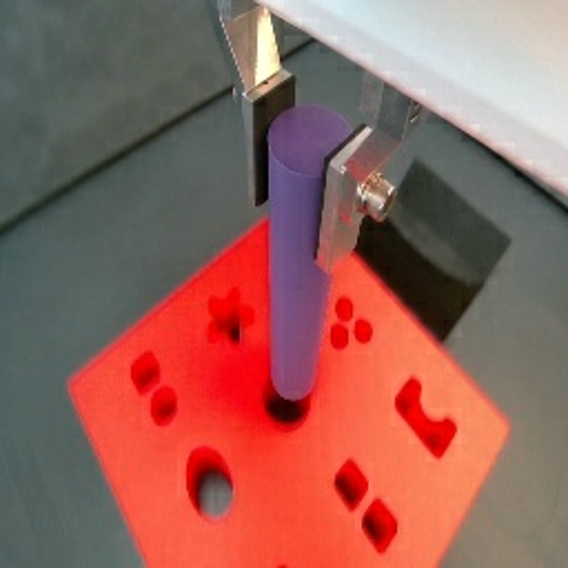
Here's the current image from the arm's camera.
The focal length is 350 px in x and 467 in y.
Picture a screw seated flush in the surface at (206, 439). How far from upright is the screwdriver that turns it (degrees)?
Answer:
2 degrees
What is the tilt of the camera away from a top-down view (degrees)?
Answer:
34 degrees
